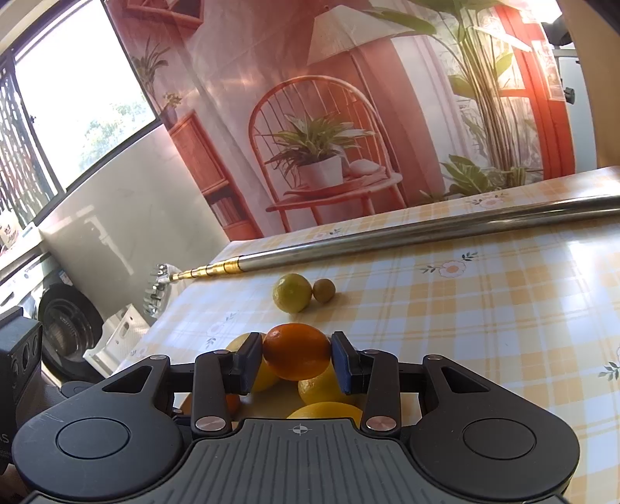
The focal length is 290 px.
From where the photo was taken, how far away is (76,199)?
3.727ft

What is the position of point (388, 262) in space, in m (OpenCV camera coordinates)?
(0.114, -0.011, 0.355)

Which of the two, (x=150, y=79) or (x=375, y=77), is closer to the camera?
(x=375, y=77)

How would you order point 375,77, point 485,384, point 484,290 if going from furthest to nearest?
point 375,77 > point 484,290 > point 485,384

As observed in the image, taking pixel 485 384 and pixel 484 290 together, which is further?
pixel 484 290

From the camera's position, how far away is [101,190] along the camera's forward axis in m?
1.155

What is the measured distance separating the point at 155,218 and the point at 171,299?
763mm

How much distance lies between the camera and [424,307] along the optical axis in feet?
0.869

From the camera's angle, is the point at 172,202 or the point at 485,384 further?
the point at 172,202

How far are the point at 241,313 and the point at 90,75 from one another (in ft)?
5.955

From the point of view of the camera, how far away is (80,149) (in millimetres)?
1229

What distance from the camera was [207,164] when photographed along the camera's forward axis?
96.9cm

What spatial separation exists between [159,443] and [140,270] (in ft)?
4.976

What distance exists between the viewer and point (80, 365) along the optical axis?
981mm

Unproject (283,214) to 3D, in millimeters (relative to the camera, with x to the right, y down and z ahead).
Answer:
(-48, -191, 979)

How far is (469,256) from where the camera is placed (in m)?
0.288

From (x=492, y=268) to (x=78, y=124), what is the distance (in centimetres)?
196.3

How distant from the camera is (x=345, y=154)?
2.447 feet

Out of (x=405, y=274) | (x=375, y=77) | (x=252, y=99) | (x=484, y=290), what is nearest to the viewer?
(x=484, y=290)

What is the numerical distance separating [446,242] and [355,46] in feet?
1.782

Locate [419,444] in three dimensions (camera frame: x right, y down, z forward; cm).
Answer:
(2.4, 3.5, 4.7)

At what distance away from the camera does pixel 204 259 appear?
143.3 cm

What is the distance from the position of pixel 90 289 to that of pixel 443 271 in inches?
63.94
